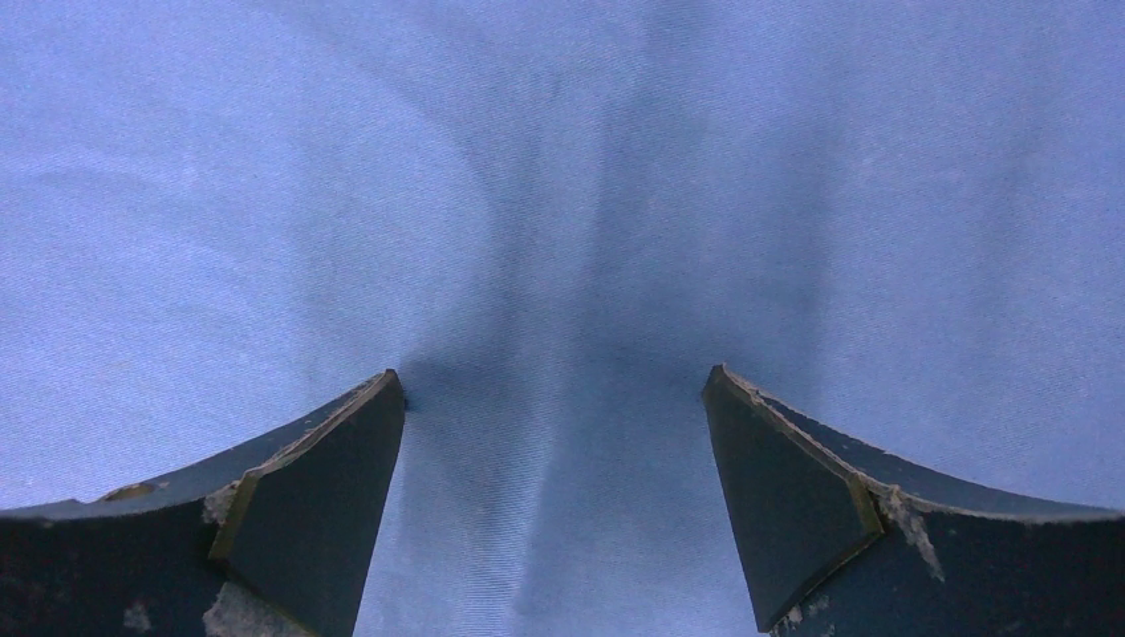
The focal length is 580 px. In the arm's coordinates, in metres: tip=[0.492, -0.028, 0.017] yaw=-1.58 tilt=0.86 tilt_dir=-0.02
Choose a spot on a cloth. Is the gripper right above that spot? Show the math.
Cloth: at (544, 202)
Going straight down, the gripper lands at: (553, 382)
Offset right in the picture ≈ -0.002 m
Offset up in the picture ≈ 0.048 m
Picture right, in the arm's axes = (cos(yaw), sin(yaw)) = (cos(-1.58), sin(-1.58)) = (-0.009, -1.000)
Picture up, in the arm's axes = (-sin(yaw), cos(yaw)) = (1.000, -0.009)
Move = offset right · picture right + offset up · picture up = -0.002 · (-0.009, -1.000) + 0.048 · (1.000, -0.009) = (0.048, 0.002) m
Goal = tip + move = (0.492, -0.028) + (0.048, 0.002) = (0.540, -0.026) m
Length of the move = √(0.048² + 0.002²) = 0.048 m
Lined up (within 0.02 m)? 0.048 ≥ 0.02, so no
